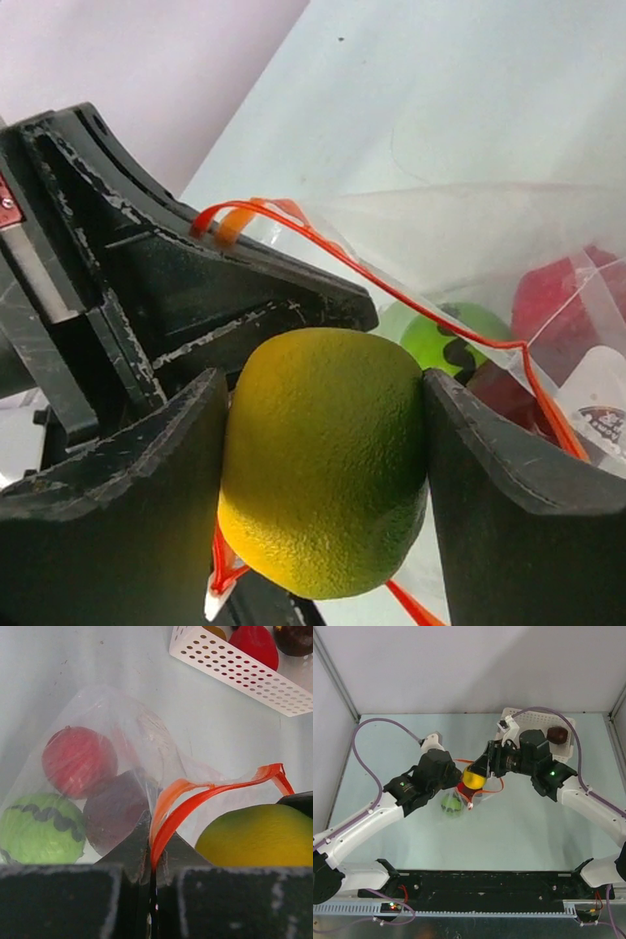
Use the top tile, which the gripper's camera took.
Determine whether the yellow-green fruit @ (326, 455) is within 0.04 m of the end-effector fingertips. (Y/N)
Y
